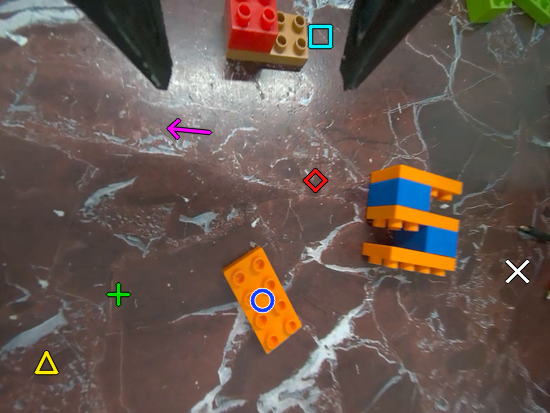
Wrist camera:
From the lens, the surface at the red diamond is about 7.6 inches away.
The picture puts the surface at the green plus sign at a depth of 5.6 inches.
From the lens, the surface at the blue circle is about 6.5 inches away.
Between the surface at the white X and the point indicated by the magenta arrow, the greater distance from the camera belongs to the surface at the white X.
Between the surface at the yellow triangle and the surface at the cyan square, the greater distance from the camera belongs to the surface at the cyan square.
